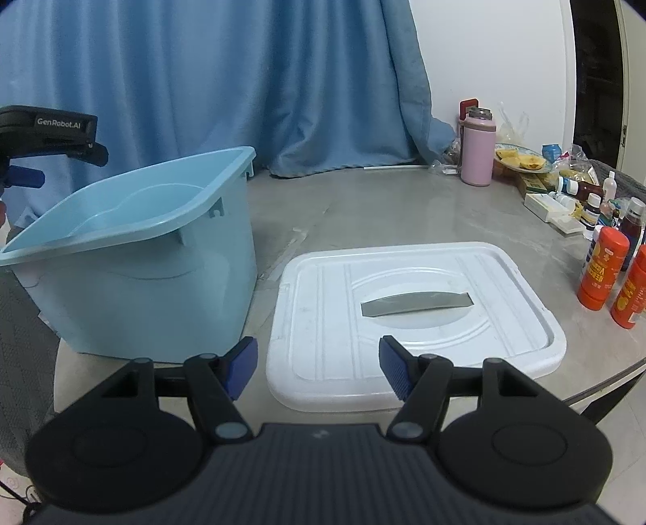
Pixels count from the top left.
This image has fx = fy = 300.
Query: how far away is the spot at pixel <145, 206> from the camera in this shot
Result: Roughly 15.2 inches
Query: depth of the spot at pixel <321, 98>
Result: Roughly 26.6 inches
Query: The spot at pixel <161, 38> is how far from the camera?
Result: Roughly 23.4 inches
Query: dist the spot at pixel <161, 38> to the spot at pixel <247, 51>?
Result: Roughly 12.6 inches
Query: Let me know the depth of the spot at pixel <273, 58>.
Result: Roughly 24.5 inches
Query: Tell me how far it is between the spot at pixel <145, 206> and the spot at pixel <293, 166>.
Result: Roughly 18.3 inches
Query: Please verify whether the lens is less than 12 inches from the spot at pixel <214, 247>.
Result: Yep
Query: Check which of the spot at pixel <247, 51> and the spot at pixel <293, 166> is farther from the camera.
Result: The spot at pixel <293, 166>
